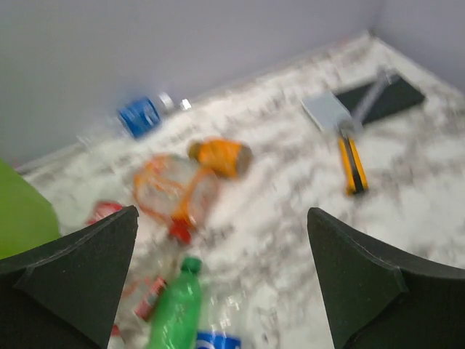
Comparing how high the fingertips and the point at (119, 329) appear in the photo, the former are higher.
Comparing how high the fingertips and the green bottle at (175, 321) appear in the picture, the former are higher.
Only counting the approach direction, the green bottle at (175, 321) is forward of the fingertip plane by 0.010 m.
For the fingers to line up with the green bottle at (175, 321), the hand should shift 0.069 m to the left.
